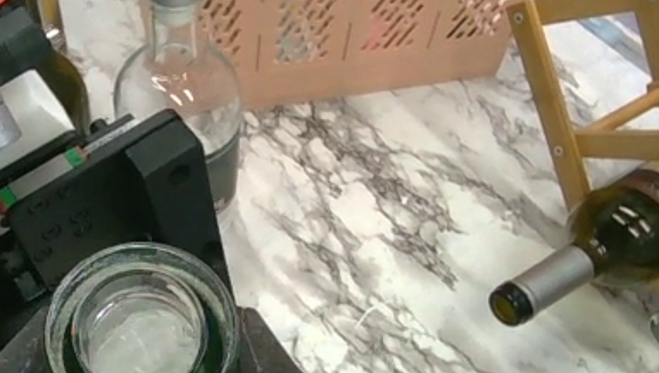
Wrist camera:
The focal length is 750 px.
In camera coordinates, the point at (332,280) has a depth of 60.4 cm.
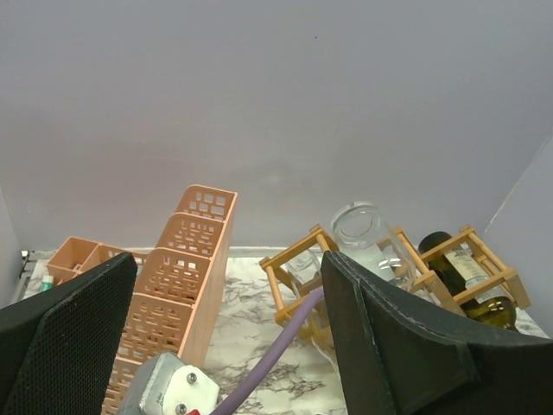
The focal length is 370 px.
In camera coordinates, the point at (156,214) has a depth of 81.0 cm.
